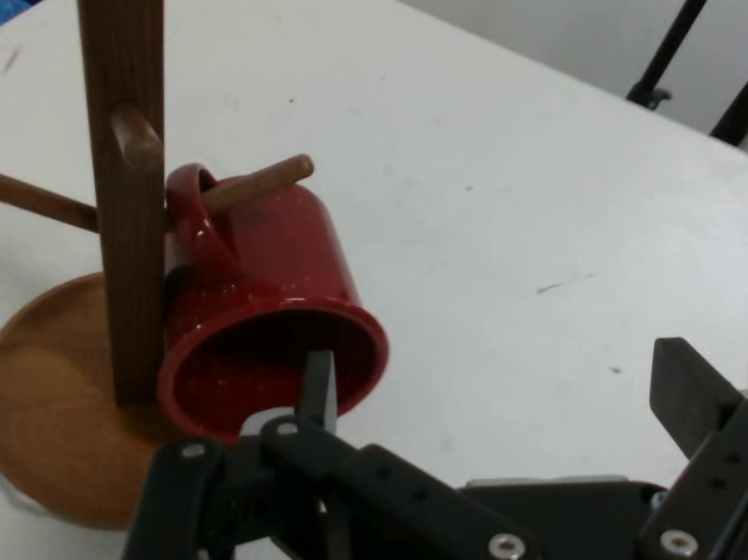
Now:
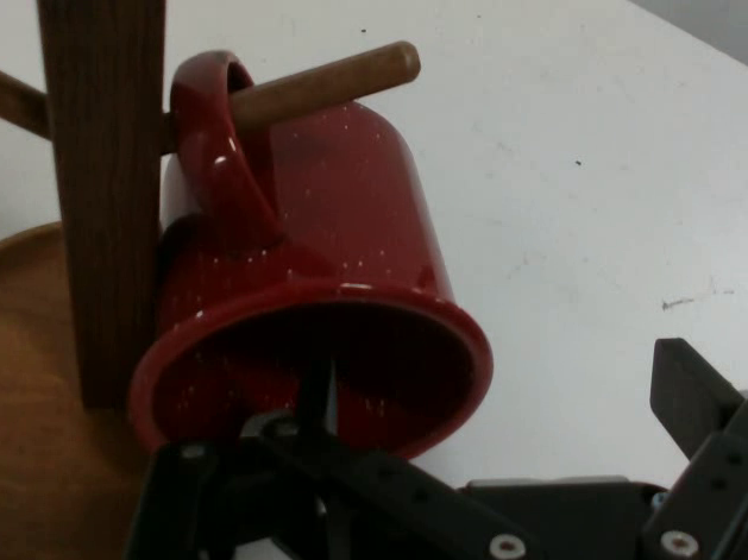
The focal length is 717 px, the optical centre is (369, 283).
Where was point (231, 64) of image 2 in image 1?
[200, 171]
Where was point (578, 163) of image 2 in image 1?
[469, 188]
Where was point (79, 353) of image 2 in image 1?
[114, 366]
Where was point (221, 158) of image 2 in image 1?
[201, 232]
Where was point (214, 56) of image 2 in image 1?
[190, 168]
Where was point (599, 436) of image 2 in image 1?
[492, 390]
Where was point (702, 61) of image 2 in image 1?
[568, 90]
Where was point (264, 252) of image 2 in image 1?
[233, 285]
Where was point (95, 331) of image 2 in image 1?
[125, 349]
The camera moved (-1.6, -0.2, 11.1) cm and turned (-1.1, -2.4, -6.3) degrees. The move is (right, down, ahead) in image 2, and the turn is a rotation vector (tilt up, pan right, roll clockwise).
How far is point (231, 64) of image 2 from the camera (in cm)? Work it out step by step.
In image 1: (200, 171)
Lens distortion: small
Without the rotation = (200, 171) rotated by (1.1, 2.4, 6.3) degrees = (245, 142)
Parallax in y = 142 − 64 = 78 px
Pixels from centre = 142 − 283 = -141 px
Depth = (focal length × move down − pixels from centre × move ahead) / parallax = (717 × (-0.2) − (-141) × 11.1) / 78 = (-143.4 − (-1565.1)) / 78 = 1421.7 / 78 = 18.2 cm
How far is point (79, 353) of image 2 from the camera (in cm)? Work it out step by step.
In image 1: (114, 366)
Lens distortion: small
Without the rotation = (114, 366) rotated by (1.1, 2.4, 6.3) degrees = (141, 325)
Parallax in x = 141 − 79 = 62 px
Pixels from centre = 141 − 369 = -228 px
Depth = (focal length × move right − pixels from centre × move ahead) / parallax = (717 × (-1.6) − (-228) × 11.1) / 62 = (-1147.2 − (-2530.8)) / 62 = 1383.6 / 62 = 22.3 cm
